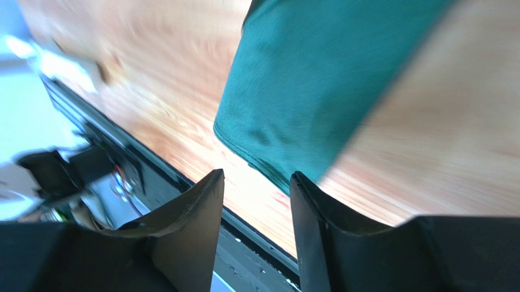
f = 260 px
Should you shift left or right to be lined up with the napkin at pixel [317, 79]?

right

How far must the jaws travel forward to reach the level of the napkin at pixel [317, 79]? In millimetres, please. Just the number.

43

